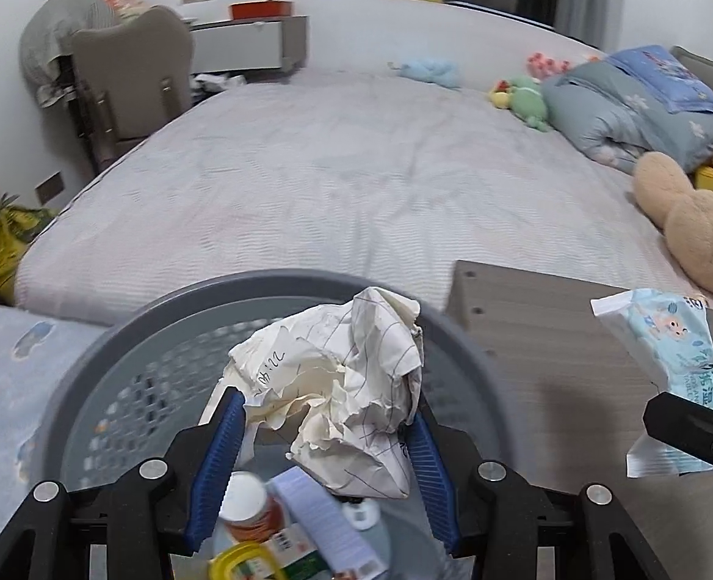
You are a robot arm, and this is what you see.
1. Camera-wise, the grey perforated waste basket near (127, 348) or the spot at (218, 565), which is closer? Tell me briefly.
The grey perforated waste basket near (127, 348) is in front.
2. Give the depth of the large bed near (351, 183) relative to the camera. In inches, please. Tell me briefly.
Close to 24.7 inches.
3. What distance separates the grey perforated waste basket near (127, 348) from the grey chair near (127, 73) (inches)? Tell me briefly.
approx 47.9 inches
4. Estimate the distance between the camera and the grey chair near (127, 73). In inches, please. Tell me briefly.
Close to 36.6 inches.
